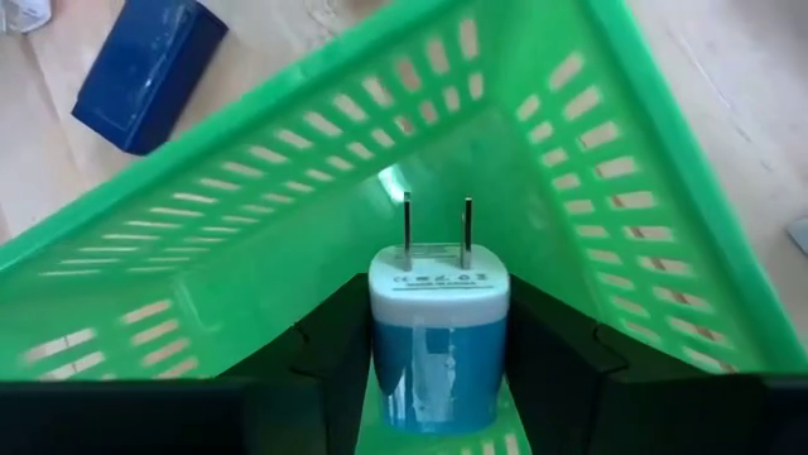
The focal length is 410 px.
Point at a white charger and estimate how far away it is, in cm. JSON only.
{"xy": [438, 282], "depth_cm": 8.6}
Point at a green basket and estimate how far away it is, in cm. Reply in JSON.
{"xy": [495, 100], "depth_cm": 13.1}
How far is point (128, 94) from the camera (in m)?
0.154
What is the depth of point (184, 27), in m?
0.151
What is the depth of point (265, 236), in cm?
15.1
